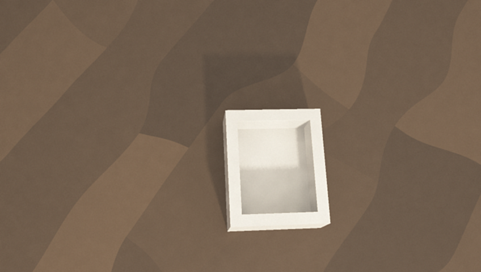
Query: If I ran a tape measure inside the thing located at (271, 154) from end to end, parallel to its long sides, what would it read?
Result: 2.5 in
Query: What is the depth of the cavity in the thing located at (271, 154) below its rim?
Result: 0.8 in
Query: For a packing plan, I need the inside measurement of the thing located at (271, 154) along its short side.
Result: 2.0 in
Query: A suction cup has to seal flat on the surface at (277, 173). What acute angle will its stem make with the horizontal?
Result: 90 deg
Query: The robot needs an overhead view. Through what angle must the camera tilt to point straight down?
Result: 16 deg
